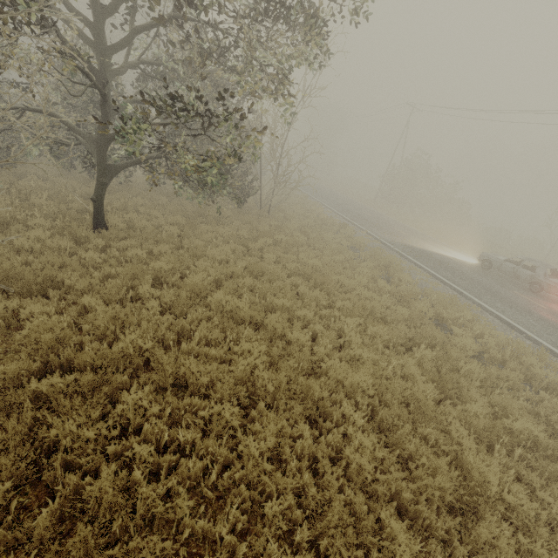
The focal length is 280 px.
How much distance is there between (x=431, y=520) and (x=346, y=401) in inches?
73.4

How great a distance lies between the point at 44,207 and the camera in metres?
8.83

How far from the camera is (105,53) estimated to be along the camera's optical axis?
7.64m

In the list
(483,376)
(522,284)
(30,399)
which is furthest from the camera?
(522,284)

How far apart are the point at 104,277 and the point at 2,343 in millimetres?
2550

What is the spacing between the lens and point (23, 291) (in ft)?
19.1

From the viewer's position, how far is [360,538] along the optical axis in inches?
125

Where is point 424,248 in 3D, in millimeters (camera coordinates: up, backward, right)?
(1983, -17875, 9301)

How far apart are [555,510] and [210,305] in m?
7.03

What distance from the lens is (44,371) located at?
4461 mm

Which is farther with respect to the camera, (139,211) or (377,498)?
(139,211)

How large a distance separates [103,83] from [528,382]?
13440 millimetres

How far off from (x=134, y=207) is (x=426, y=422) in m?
13.0

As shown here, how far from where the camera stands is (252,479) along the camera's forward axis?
12.1 feet

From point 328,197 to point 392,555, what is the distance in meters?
29.8

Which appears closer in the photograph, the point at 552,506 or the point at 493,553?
the point at 493,553

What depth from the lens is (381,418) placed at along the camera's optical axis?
16.5 ft

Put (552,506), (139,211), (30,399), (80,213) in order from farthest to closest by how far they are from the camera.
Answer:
1. (139,211)
2. (80,213)
3. (552,506)
4. (30,399)

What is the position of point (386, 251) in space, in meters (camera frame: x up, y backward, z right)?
(1.58, -16.00, 6.18)

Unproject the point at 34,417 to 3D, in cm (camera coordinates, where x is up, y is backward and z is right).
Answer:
(-181, -366, -321)

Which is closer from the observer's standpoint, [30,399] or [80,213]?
[30,399]
